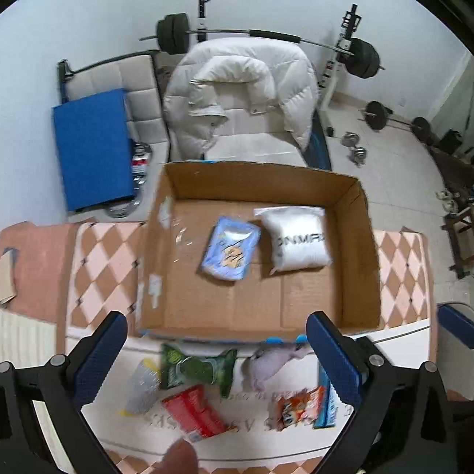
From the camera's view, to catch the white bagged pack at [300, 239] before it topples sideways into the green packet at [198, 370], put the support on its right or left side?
Left.
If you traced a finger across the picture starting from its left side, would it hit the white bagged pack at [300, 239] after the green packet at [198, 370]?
Yes.
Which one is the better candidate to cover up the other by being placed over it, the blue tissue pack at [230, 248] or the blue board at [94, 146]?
The blue board.
